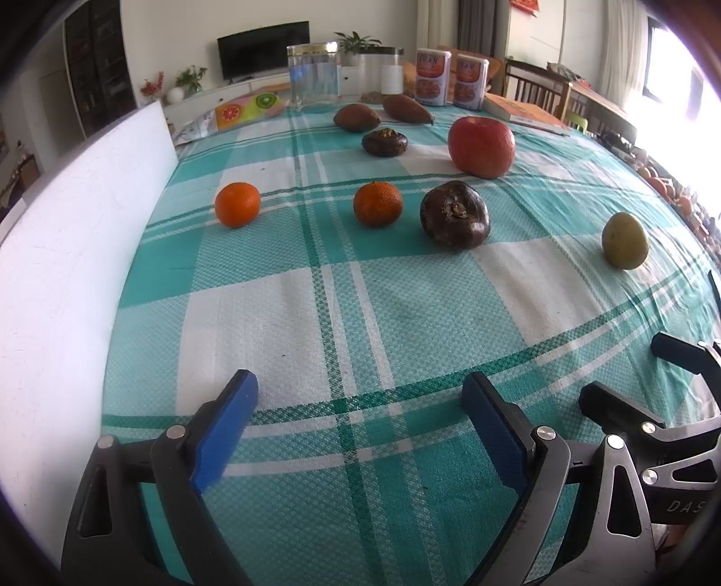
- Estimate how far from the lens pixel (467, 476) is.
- 0.088 metres
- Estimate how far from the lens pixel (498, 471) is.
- 0.069 metres
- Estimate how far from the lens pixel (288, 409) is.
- 0.108 metres
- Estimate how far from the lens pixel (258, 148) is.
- 0.285 metres
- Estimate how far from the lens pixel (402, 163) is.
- 0.242 metres
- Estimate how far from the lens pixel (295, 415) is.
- 0.106 metres
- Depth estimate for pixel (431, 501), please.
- 0.083 metres
